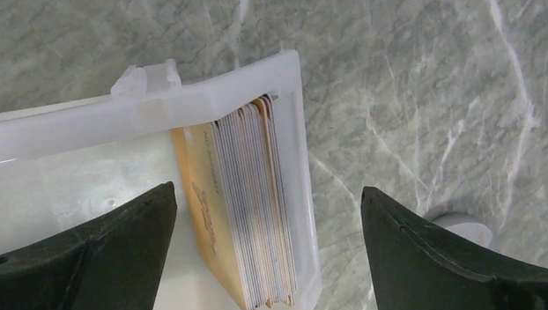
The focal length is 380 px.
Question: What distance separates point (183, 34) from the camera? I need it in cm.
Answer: 16.8 centimetres

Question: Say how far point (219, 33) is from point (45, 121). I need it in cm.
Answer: 9.6 centimetres

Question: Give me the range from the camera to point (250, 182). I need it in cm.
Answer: 13.8 centimetres

